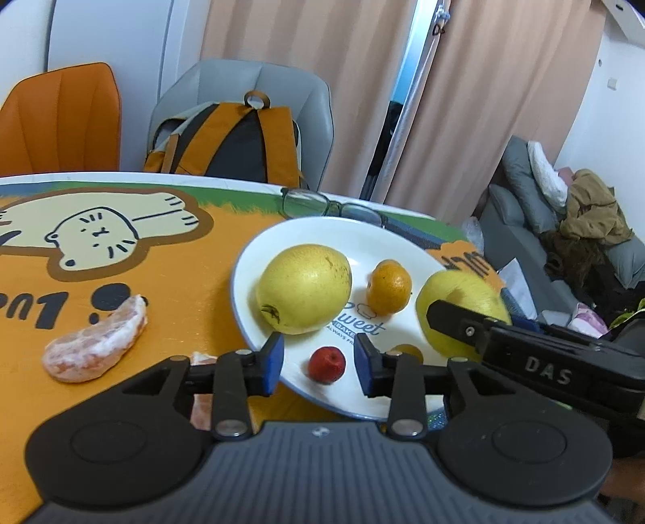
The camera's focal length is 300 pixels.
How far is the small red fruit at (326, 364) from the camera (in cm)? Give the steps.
Physical size ≈ 2.4 cm
Edges: (321, 382), (333, 346)
Size in the image = √((333 − 321)² + (382 − 346)²) = 38 px
Depth = focal length × physical size / size in the image = 300 × 2.4 / 38 = 18.9 cm
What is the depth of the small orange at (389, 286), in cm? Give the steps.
Physical size ≈ 4.7 cm
Edges: (386, 315), (393, 260)
Size in the image = √((393 − 386)² + (315 − 260)²) = 55 px
Depth = focal length × physical size / size in the image = 300 × 4.7 / 55 = 25.6 cm
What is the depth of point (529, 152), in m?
1.587
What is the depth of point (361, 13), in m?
0.998
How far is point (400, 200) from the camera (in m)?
1.692
